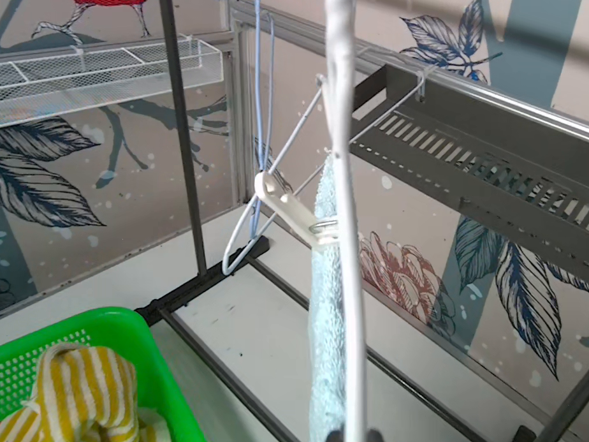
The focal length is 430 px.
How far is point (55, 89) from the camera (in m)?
0.655
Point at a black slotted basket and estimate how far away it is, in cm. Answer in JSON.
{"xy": [452, 145], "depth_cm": 58.4}
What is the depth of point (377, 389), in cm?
68.0
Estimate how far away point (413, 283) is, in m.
0.822
